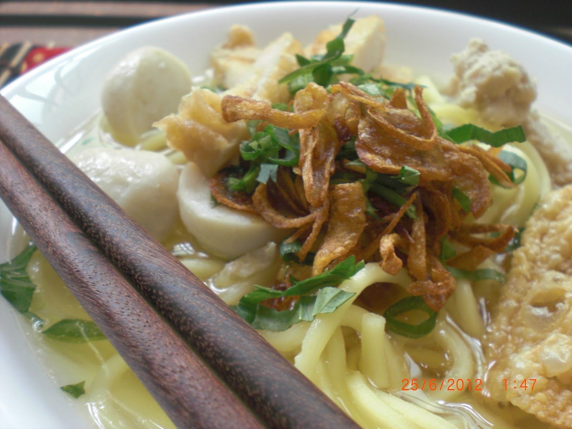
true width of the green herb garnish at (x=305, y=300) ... 10 mm
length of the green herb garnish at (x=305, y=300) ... 31 mm
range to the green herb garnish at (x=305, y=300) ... 157 mm
